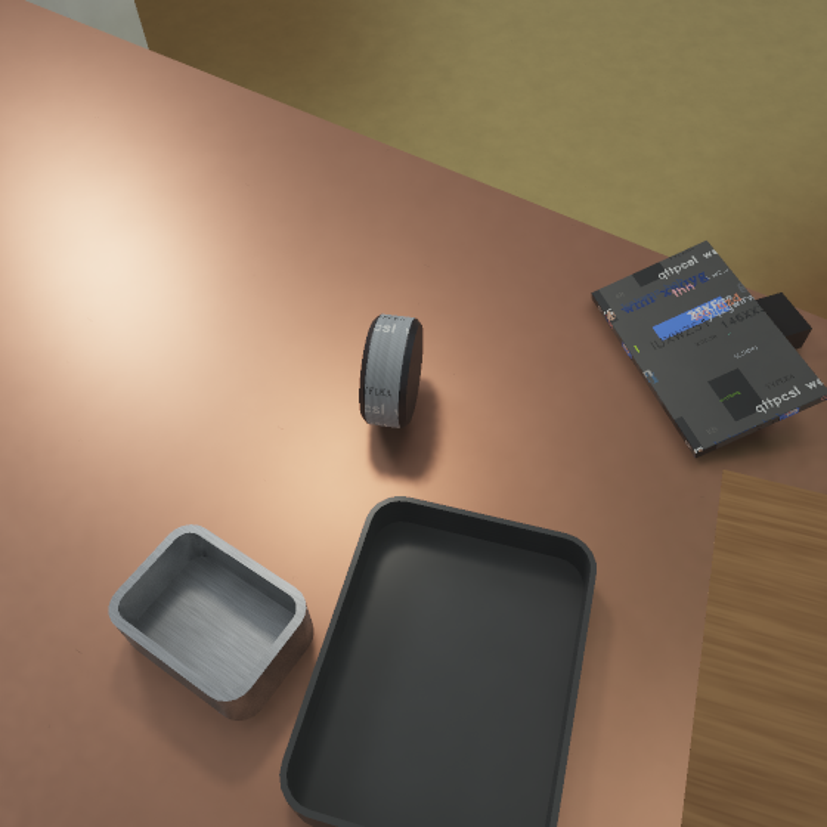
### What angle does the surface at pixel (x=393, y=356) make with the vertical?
approx. 67 deg

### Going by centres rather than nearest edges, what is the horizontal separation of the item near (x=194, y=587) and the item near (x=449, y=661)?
approx. 15.7 cm

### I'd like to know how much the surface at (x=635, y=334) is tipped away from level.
approx. 15 deg

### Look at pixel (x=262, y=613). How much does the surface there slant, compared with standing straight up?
approx. 90 deg

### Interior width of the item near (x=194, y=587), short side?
approx. 7.0 cm

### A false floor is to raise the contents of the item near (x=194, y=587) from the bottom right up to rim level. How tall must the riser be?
approx. 3.6 cm

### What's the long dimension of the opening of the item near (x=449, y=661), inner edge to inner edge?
approx. 20.3 cm

